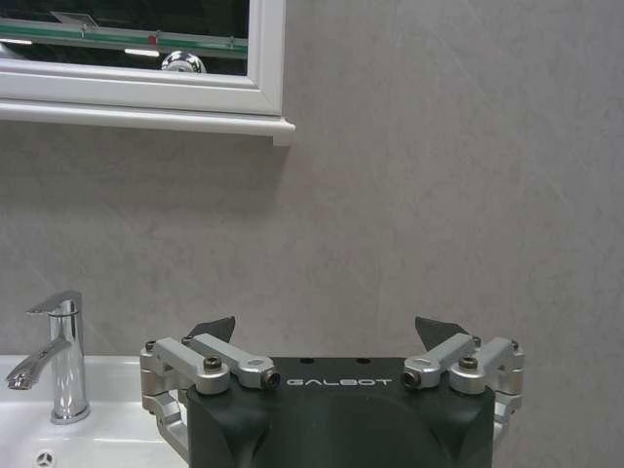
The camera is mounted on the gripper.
what depth is the spot at pixel (323, 260) at
Give it in millimetres. 641
Estimate the real-world distance between the spot at pixel (432, 44) and the spot at pixel (437, 309). Give it in millimetres. 439
Can you tell how far the spot at pixel (480, 237) is from the camera (millimetres)? 648
is the spot at pixel (411, 259) closer than 400 millimeters to the camera
Yes or no? no
Along the viewing direction, how far away is the spot at pixel (471, 32) (millimetres)? 599
